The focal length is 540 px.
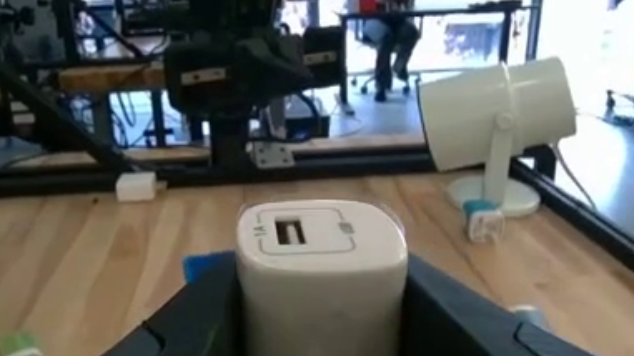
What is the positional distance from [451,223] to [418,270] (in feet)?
1.725

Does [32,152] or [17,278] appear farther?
[32,152]

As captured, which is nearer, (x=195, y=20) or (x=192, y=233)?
(x=195, y=20)

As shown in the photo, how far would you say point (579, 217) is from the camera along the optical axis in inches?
23.39

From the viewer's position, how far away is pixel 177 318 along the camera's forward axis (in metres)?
0.075

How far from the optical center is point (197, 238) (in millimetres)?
576

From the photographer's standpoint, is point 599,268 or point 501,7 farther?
point 501,7

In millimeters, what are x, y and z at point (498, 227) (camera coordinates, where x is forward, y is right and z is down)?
(560, 181, 50)

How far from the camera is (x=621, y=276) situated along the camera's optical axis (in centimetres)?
50.3

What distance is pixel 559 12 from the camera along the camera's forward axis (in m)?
4.278

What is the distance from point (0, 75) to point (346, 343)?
69.7 centimetres

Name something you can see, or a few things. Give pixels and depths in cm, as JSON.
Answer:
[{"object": "white plug block", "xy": [321, 305], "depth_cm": 9.0}]

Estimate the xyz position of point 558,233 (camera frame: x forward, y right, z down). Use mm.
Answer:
(580, 249, 58)

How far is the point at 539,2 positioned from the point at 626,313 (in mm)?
4319

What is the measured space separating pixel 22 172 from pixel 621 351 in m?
0.718

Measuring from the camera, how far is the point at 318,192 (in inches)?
27.34

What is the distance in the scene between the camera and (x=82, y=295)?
470 mm

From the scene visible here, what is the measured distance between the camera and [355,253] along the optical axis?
9.4 cm
